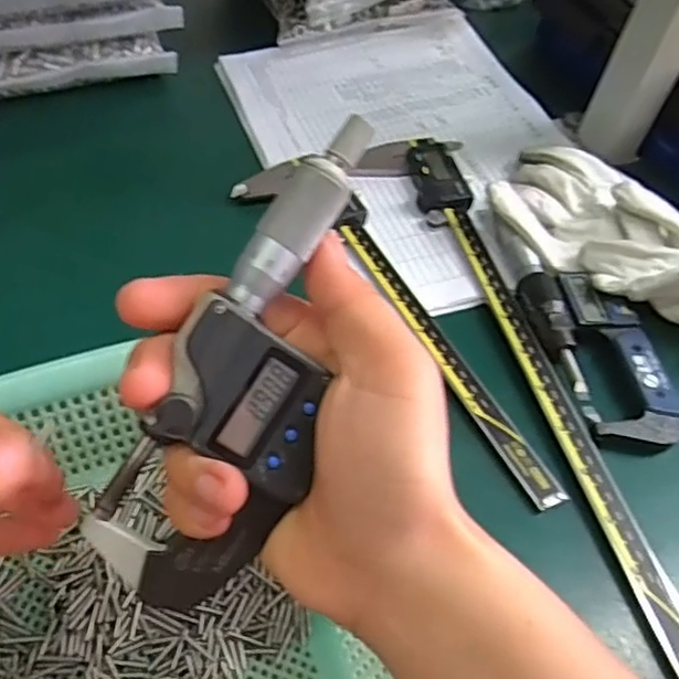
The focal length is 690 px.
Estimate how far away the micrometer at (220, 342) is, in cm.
20.4
